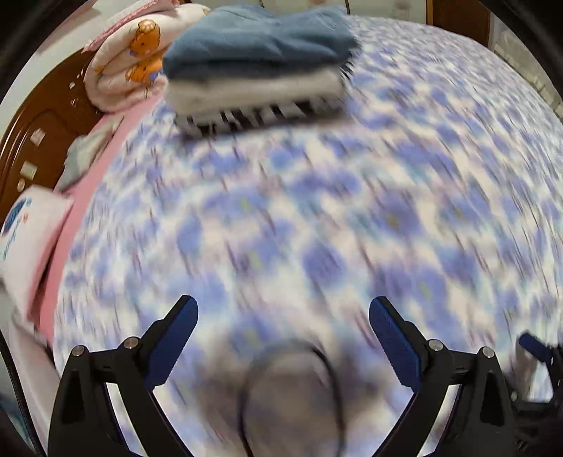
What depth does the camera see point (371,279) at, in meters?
about 0.163 m
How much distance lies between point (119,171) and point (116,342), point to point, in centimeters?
about 33.0 cm
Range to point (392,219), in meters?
about 0.180 m
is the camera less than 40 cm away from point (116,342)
yep
